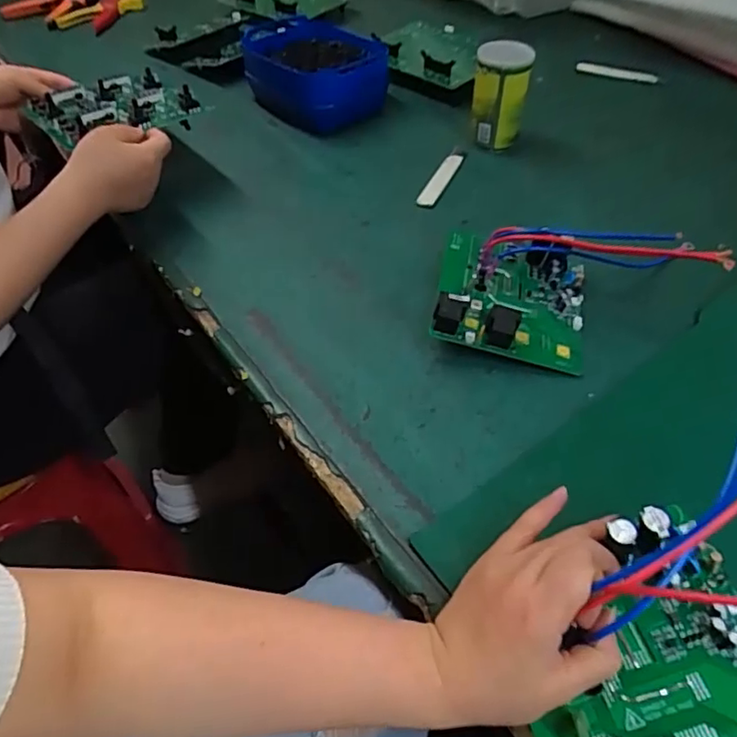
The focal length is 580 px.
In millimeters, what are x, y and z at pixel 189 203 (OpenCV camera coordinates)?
(-208, -192, 679)

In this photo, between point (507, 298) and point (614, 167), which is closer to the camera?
point (507, 298)

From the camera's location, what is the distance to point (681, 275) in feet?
1.949

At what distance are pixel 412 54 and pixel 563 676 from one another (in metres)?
0.880

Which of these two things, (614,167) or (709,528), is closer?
(709,528)

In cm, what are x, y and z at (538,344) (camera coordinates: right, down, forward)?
(15.3, -2.2, 52.6)

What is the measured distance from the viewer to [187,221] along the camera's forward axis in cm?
66.1

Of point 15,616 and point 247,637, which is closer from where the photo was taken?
point 15,616

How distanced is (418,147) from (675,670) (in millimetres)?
619

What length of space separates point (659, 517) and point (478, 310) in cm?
24.5

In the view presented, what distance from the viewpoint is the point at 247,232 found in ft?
2.146

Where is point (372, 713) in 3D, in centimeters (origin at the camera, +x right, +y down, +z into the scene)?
(0.2, 19.0, 32.1)

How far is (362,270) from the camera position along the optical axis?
613mm

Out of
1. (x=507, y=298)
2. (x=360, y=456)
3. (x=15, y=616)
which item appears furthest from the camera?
(x=507, y=298)

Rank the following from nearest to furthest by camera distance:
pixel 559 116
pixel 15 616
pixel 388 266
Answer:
pixel 15 616 → pixel 388 266 → pixel 559 116

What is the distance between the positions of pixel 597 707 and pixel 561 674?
0.114ft

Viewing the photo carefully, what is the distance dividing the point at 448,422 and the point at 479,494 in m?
0.073

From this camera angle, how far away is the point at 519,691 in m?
0.312

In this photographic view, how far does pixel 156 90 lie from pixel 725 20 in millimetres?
800

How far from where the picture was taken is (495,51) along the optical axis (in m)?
0.693

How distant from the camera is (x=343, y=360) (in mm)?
534

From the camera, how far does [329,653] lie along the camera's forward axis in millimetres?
313

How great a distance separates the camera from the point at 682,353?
1.717 feet
